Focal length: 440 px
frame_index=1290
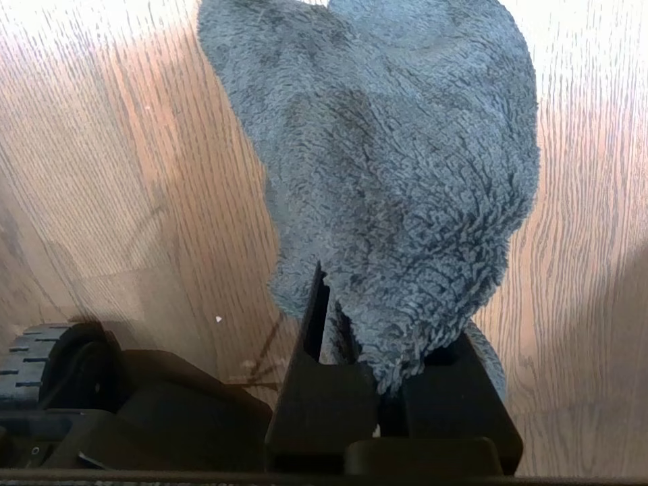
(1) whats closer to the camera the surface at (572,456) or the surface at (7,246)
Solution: surface at (7,246)
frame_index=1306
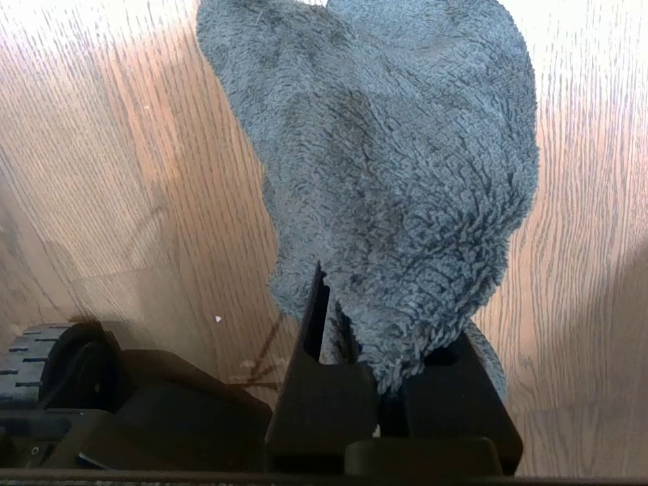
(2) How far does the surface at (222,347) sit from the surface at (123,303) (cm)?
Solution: 12.7
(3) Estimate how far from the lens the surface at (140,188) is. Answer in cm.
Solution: 46.0
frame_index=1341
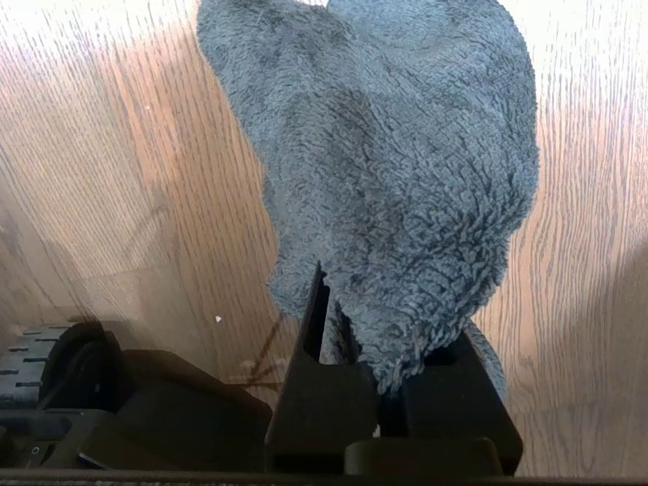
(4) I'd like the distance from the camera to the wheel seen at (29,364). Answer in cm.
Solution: 42.6
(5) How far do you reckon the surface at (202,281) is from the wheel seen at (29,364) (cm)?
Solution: 18.4
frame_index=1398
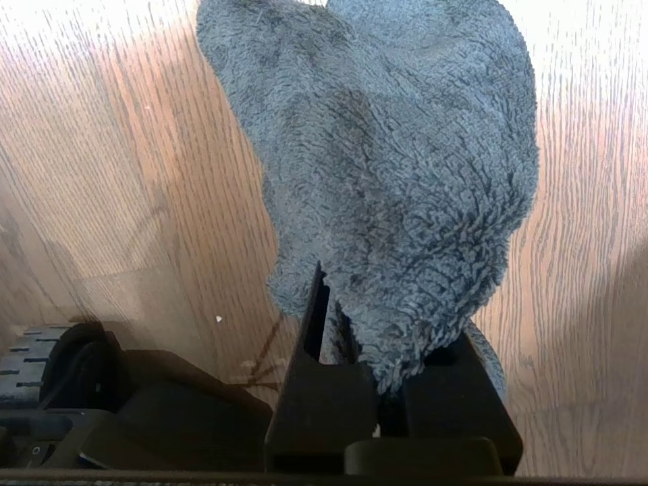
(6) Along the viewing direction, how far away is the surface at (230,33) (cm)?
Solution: 14.6
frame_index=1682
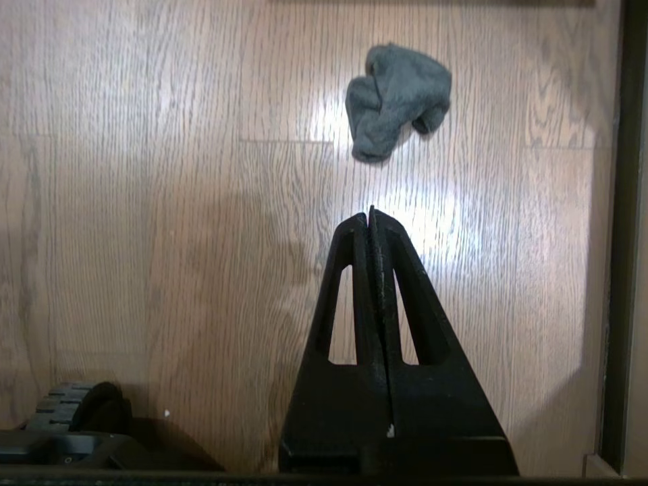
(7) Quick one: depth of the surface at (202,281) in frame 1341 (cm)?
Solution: 50.5
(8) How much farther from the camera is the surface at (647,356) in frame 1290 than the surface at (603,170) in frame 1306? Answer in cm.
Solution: 9.6
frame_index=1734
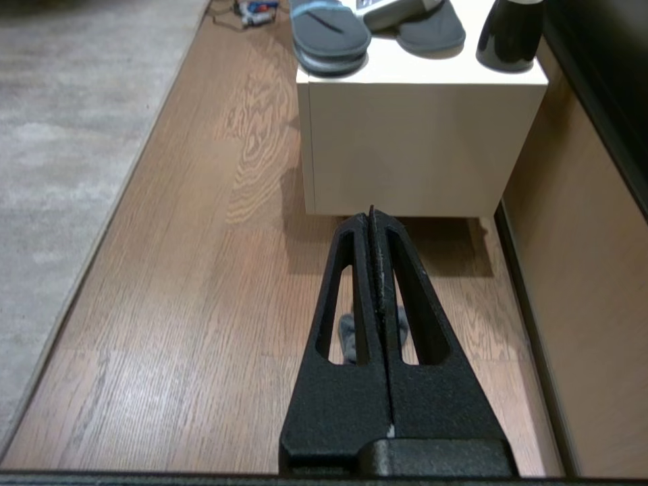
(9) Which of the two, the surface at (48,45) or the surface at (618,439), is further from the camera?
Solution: surface at (48,45)
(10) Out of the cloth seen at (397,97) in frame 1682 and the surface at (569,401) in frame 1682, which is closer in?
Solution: cloth seen at (397,97) in frame 1682
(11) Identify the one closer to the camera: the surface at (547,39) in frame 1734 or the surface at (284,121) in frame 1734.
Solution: surface at (547,39) in frame 1734
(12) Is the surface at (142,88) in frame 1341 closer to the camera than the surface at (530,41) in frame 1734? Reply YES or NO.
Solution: YES.
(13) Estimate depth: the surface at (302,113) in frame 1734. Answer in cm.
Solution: 68.9
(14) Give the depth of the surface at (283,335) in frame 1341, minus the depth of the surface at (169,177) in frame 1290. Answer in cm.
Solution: 7.9
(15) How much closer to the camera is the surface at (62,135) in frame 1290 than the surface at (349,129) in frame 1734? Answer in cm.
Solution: 26.7
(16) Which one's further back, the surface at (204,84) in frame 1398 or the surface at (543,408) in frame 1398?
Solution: surface at (543,408) in frame 1398
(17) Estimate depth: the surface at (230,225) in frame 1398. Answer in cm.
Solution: 47.6
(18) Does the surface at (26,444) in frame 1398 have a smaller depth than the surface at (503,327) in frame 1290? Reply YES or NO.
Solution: YES.
